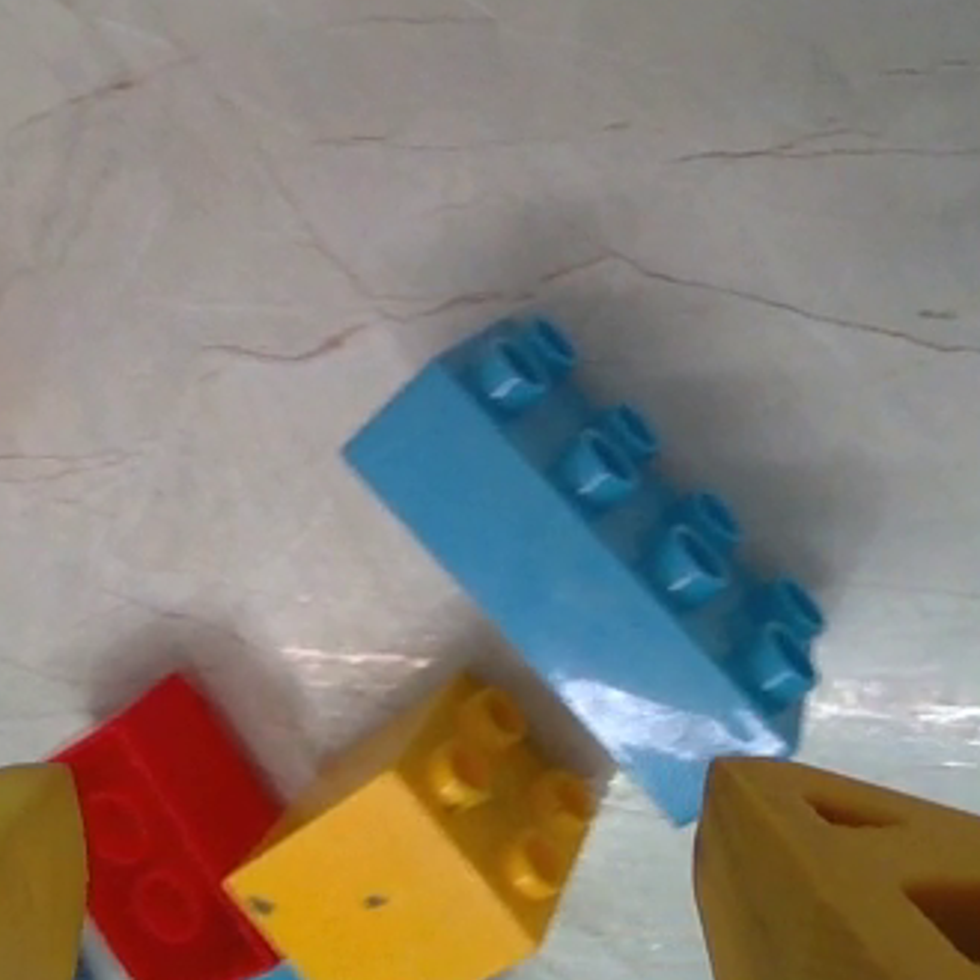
**The long blue brick at column 591, row 564 right of hand? Reply YES or NO.**
YES

**What vertical direction in the picture is the yellow cube at column 412, row 856 from the long blue brick at column 591, row 564, up or down?**
down

**Quick check: is the hand left or right of the red block at column 177, row 811 in the frame?**
right

**Is the yellow cube at column 412, row 856 sitting left or right of the red block at column 177, row 811 in the photo?**
right

**If the gripper travels 0.029m the way it's pointing, do its fingertips pass the point level with the long blue brick at column 591, row 564? Reply YES or NO.**
NO

**To get to the long blue brick at column 591, row 564, does the red block at column 177, row 811 need to travel up or down in the frame?**
up

